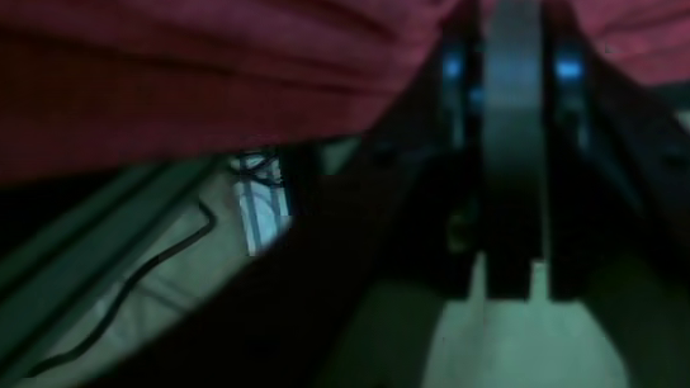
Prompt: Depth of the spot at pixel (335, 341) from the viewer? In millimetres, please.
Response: Approx. 63 millimetres.

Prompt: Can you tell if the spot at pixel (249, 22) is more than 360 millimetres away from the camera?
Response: No.

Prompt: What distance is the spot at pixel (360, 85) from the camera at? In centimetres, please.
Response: Approx. 18.3 centimetres.

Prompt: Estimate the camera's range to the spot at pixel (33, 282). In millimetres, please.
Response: Approx. 389 millimetres.

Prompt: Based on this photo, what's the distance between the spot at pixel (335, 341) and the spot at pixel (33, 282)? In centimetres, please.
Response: Approx. 35.8 centimetres.

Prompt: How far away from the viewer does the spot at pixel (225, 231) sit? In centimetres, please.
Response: Approx. 100.5 centimetres.

